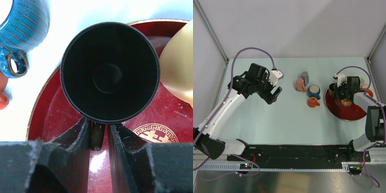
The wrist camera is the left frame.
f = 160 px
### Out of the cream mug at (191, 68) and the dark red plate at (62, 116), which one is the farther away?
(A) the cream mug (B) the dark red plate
B

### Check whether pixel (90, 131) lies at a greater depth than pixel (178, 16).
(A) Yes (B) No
B

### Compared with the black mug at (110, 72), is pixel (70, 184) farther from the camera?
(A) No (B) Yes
A

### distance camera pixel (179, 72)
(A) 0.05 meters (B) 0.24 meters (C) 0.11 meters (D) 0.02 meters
C

